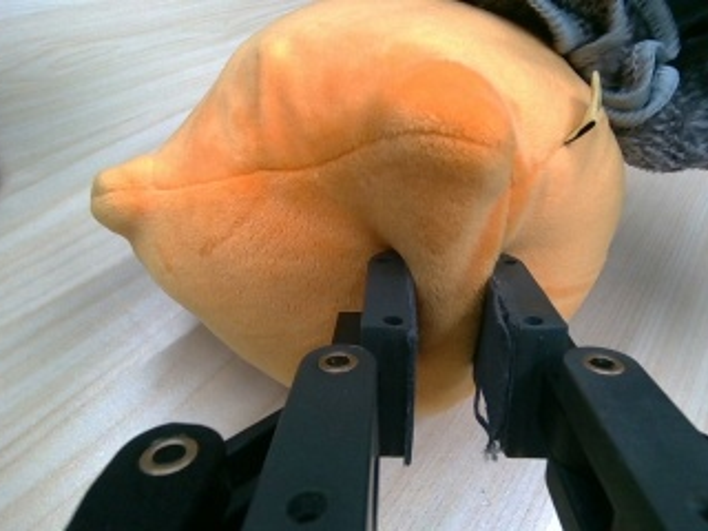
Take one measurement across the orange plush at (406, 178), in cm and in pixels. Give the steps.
Actual size ≈ 10.8 cm
Edge pixels: (228, 343), (547, 49)
Size in pixels = √((547 - 228)² + (343 - 49)²) = 434 px
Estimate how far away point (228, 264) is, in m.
0.108
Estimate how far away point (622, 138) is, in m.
0.155
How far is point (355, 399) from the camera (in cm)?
6.4
